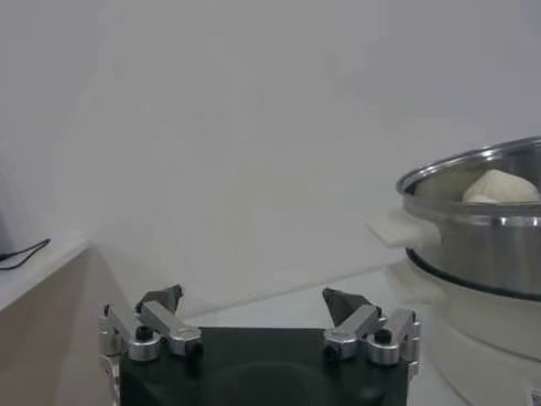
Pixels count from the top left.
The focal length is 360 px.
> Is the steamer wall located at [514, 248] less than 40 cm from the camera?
Yep.
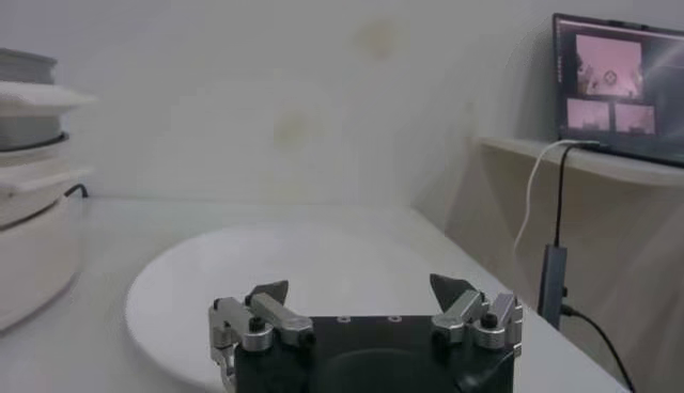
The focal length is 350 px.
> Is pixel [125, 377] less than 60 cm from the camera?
Yep.
